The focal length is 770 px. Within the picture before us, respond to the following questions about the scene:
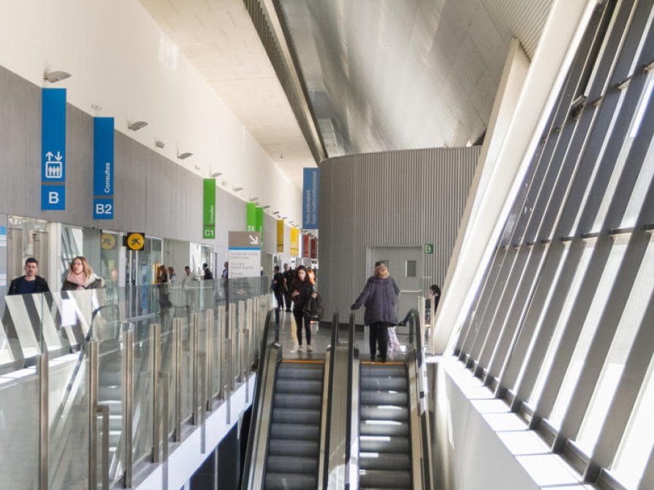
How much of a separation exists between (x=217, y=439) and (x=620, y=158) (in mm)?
7120

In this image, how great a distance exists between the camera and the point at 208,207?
28.4 m

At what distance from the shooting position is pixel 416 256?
2319 cm

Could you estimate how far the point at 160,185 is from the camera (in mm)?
22477

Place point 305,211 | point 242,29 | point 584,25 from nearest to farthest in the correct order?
point 584,25, point 242,29, point 305,211

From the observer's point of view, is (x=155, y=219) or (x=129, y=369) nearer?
(x=129, y=369)

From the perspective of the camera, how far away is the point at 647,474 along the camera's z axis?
3.68 m

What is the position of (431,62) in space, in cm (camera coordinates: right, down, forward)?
(235, -411, 1754)

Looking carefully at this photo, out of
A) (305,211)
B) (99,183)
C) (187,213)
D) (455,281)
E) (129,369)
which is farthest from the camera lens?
(305,211)

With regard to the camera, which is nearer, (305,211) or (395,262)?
(395,262)

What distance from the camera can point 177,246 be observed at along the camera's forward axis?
26003mm

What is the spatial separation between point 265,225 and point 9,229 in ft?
102

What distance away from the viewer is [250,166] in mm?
38884

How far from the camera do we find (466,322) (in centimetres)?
1376

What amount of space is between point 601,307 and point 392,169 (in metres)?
17.9

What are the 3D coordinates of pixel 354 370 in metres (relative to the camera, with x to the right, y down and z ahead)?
(0.46, 2.09, 12.91)

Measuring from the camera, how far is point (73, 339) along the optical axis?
5.33 metres

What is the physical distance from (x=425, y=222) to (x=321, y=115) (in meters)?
28.6

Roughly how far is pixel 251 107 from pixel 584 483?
1149 inches

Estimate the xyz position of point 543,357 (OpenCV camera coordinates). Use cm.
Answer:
(180, 93, 653)

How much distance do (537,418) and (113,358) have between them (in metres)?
3.36

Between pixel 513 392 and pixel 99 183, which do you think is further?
pixel 99 183

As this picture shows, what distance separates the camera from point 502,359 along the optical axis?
8399 mm
